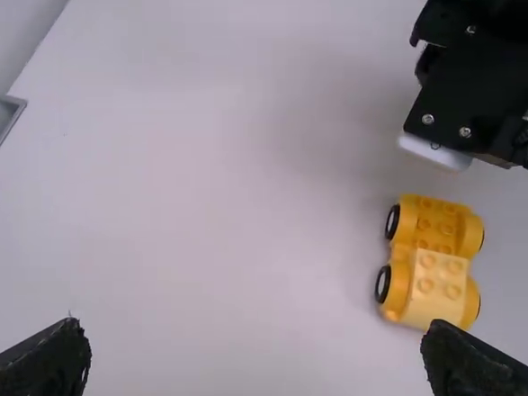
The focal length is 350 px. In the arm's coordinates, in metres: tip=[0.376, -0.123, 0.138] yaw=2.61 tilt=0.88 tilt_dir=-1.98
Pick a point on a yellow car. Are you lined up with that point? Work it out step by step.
Yellow car: pixel (425, 284)
Spot straight below the gripper: (289, 356)
Error right in the picture ≈ 0.090 m
Error up in the picture ≈ 0.040 m
Picture right, in the arm's axes = (cos(yaw), sin(yaw)) = (cos(2.61), sin(2.61)) = (-0.862, 0.507)
Picture up, in the arm's axes = (-sin(yaw), cos(yaw)) = (-0.507, -0.862)
Move = error right × picture right + error up × picture up = 0.090 × (-0.862, 0.507) + 0.040 × (-0.507, -0.862) = (-0.098, 0.011) m
Goal = tip + move = (0.376, -0.123) + (-0.098, 0.011) = (0.278, -0.112) m
Distance to move = √((-0.098)² + 0.011²) = 0.099 m
Lined up (within 0.02 m)? 0.099 ≥ 0.02, so no
